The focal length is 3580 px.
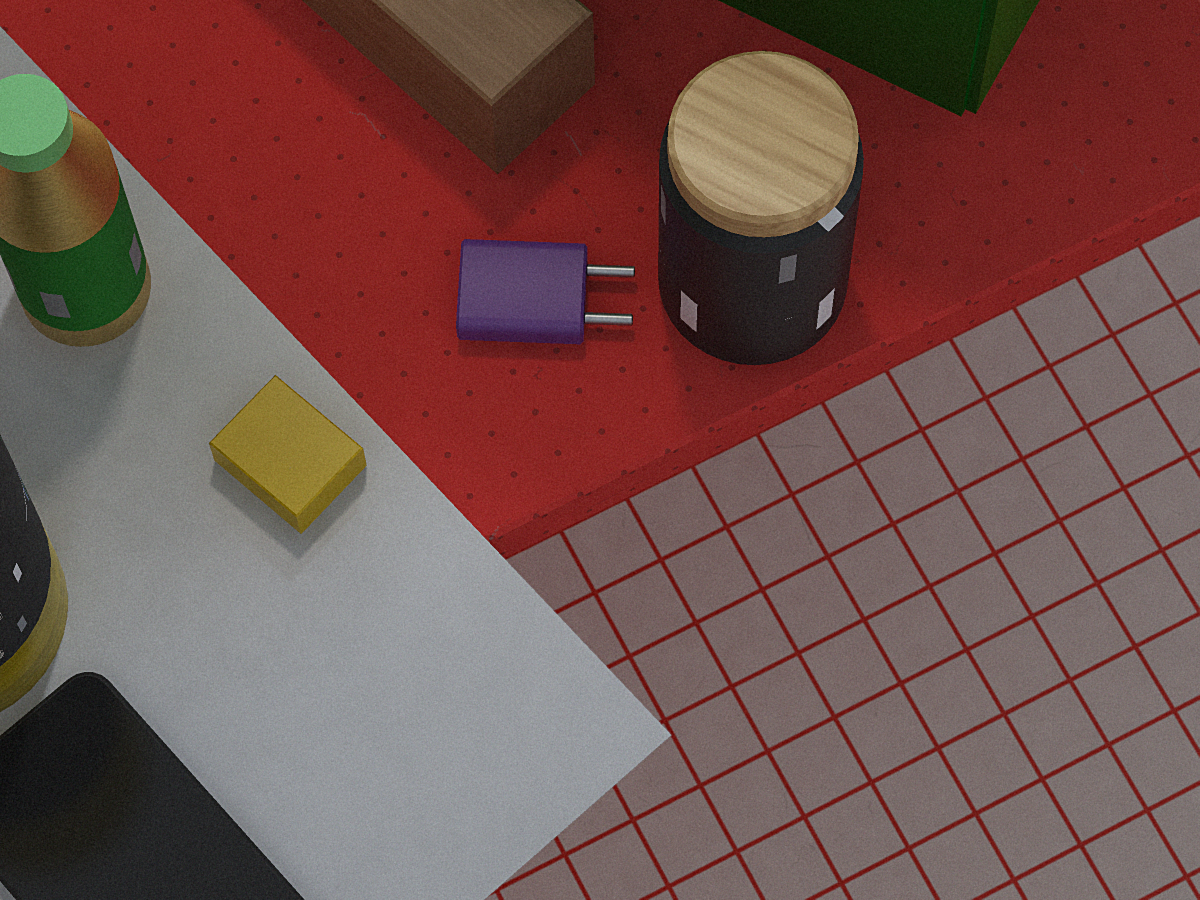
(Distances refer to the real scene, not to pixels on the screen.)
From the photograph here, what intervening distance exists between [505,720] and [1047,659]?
78.1cm

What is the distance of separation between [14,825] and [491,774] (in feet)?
0.544

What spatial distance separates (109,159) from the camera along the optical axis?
4.014 ft

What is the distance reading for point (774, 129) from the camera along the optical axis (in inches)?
47.16

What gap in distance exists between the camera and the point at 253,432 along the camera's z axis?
1.277 metres

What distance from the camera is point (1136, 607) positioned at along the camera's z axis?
1997 millimetres

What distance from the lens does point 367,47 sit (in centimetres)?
133.8

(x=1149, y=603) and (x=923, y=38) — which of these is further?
(x=1149, y=603)

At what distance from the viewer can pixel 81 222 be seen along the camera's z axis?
3.996ft

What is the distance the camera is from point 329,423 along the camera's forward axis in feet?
4.191

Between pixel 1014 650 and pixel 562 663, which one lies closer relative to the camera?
pixel 562 663

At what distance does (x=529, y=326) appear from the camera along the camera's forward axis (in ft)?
4.251

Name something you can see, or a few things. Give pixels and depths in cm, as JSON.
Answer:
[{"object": "jar", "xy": [758, 207], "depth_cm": 118.8}, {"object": "bottle", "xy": [66, 219], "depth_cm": 121.4}]

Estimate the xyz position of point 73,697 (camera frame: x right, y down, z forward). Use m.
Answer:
(-0.184, 0.087, 1.254)

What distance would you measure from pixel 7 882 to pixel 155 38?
330mm

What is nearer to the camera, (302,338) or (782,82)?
(782,82)

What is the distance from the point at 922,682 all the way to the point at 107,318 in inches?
31.35

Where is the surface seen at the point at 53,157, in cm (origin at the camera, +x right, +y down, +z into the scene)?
(-18.1, -9.7, 118.8)
